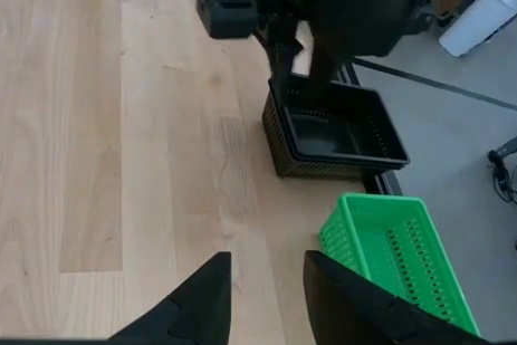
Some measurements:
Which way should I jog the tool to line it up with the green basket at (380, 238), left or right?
right
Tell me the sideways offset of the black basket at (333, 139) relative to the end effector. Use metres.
right 0.121
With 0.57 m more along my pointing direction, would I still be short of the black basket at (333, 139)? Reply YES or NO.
NO
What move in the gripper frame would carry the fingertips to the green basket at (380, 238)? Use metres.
right 0.158, then down 0.126, then forward 0.275
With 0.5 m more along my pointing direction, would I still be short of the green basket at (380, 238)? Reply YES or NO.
NO
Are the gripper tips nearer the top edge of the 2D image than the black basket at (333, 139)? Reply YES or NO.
NO
